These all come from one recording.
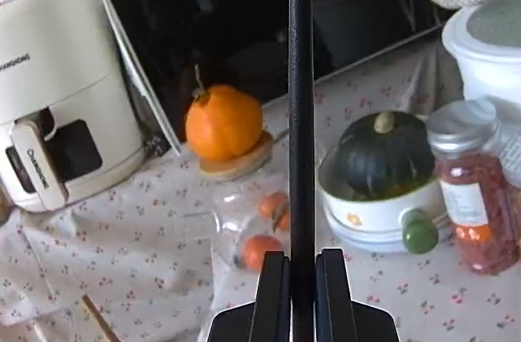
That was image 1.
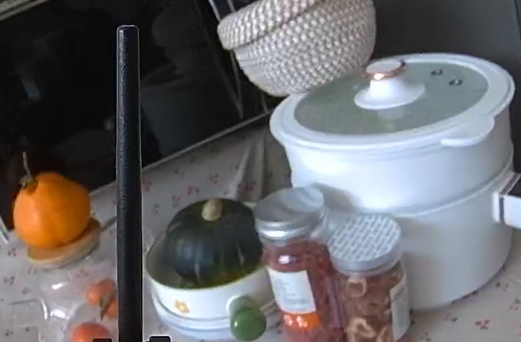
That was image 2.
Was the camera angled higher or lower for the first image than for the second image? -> Lower.
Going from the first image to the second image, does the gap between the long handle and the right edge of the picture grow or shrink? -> Grow.
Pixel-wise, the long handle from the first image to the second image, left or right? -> Left.
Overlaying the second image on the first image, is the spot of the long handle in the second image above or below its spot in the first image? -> Below.
